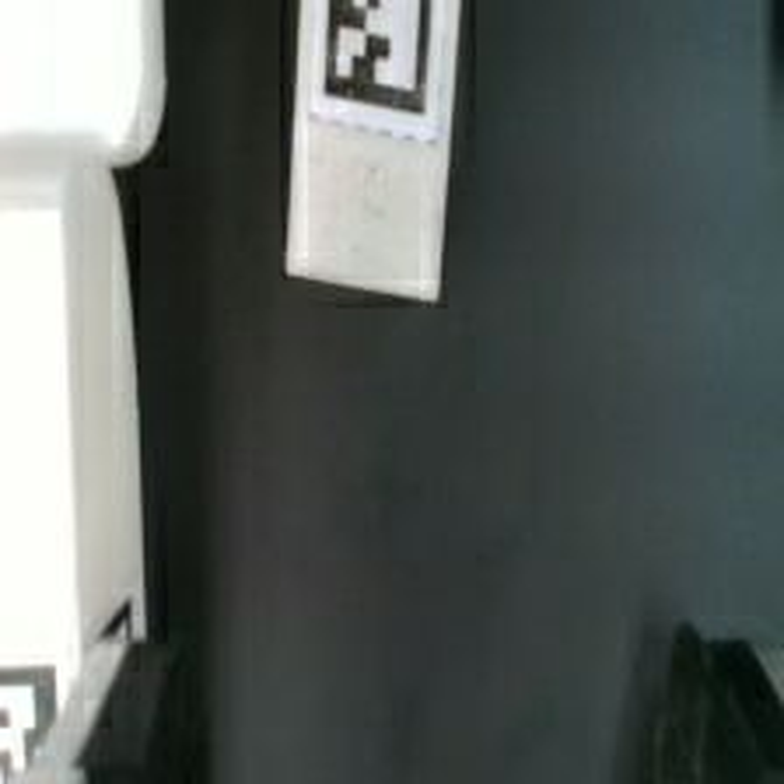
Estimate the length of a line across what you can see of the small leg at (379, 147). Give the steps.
Real span ≈ 3.1 cm
Edge pixels: (291, 142), (448, 151)
Apparent span = √((448 - 291)² + (151 - 142)²) = 157 px
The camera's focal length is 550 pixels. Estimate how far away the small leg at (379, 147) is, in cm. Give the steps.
Depth = focal length × real span / apparent span = 550 × 3.1 / 157 = 10.9 cm
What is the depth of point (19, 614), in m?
0.11
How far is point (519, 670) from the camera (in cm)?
14.6
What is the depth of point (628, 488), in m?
0.14
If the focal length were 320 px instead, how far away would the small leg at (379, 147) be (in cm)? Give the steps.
Depth = focal length × real span / apparent span = 320 × 3.1 / 157 = 6.3 cm
